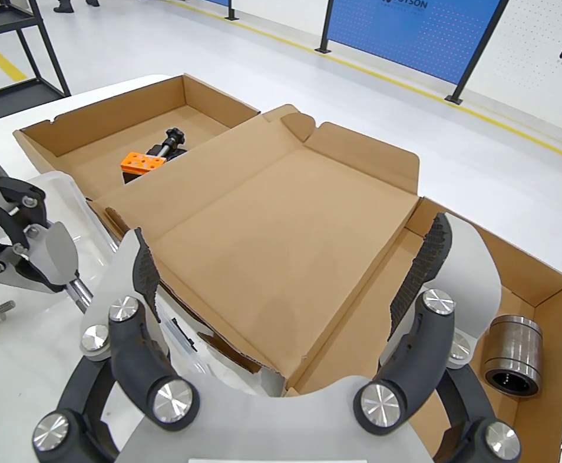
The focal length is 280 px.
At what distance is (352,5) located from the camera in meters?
2.378

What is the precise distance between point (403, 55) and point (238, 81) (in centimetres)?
149.7

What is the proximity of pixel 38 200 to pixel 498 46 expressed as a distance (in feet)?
9.441

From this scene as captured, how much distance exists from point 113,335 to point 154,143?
0.508 metres

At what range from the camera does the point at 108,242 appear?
0.883 ft

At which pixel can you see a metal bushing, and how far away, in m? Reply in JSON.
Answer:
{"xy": [514, 355], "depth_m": 0.280}

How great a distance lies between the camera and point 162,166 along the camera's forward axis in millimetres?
376

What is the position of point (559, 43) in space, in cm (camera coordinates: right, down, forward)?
(194.7, -130.7, 173.4)

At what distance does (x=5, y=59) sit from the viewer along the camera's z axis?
2250 millimetres

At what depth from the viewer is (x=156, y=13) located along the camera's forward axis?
10.568 feet

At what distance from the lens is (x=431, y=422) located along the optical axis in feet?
0.916

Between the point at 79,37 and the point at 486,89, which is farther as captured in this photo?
the point at 79,37

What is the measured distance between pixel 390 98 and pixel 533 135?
116.5 cm

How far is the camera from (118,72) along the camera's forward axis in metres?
2.188

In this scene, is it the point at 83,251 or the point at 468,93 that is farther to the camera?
the point at 468,93

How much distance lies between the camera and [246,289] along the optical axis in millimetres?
289

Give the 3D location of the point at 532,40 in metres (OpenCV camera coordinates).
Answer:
(1.812, -1.377, 1.823)
